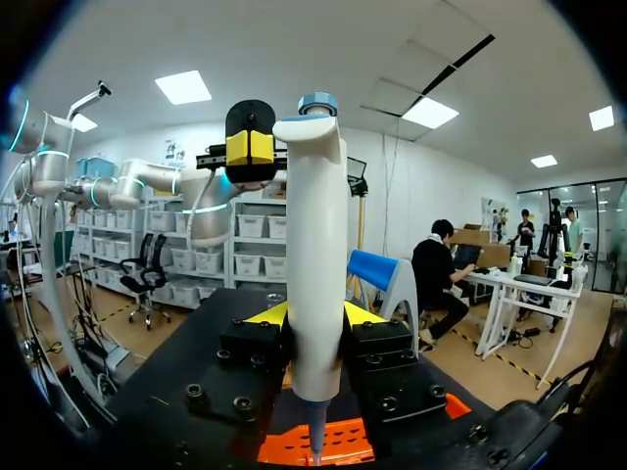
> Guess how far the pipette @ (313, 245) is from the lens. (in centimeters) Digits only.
8.0
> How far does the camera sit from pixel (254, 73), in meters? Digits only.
1.631
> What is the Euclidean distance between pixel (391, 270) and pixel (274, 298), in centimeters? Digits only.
45.5
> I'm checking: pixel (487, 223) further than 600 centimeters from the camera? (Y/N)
N
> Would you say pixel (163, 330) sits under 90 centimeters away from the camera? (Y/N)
N
